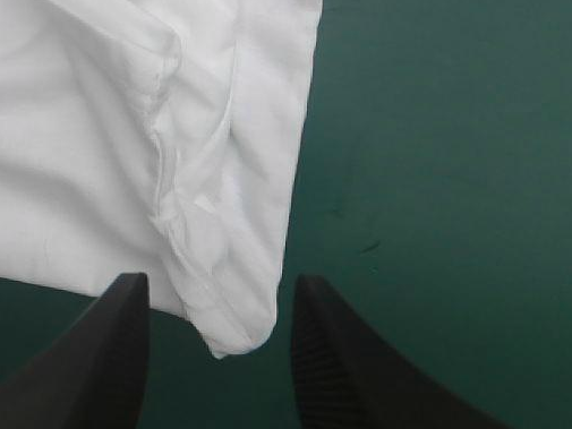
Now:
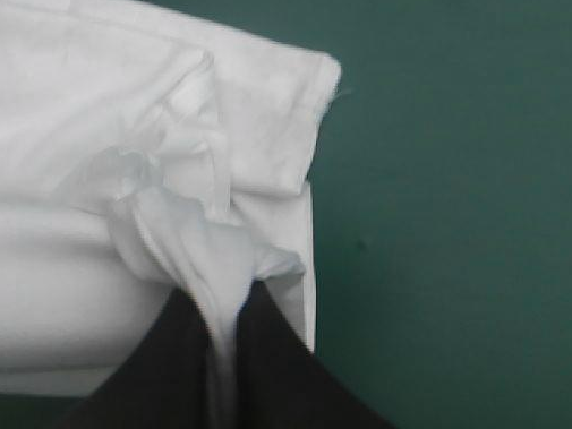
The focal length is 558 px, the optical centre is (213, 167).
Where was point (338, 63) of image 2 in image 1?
out of view
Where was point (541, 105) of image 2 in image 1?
out of view
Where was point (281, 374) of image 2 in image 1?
on the gripper
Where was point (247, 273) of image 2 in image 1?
moved
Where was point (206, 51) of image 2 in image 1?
out of view
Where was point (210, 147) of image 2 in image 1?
out of view
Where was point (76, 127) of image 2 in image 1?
out of view
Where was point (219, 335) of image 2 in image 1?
moved
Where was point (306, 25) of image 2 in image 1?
out of view
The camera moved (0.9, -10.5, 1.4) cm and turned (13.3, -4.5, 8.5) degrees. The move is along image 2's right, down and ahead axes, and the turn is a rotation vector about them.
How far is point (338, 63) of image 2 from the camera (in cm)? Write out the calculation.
In image 1: out of view, so can't triangulate
Estimated depth ≈ 23.0 cm
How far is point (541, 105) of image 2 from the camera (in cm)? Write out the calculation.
In image 1: out of view, so can't triangulate
Estimated depth ≈ 22.3 cm
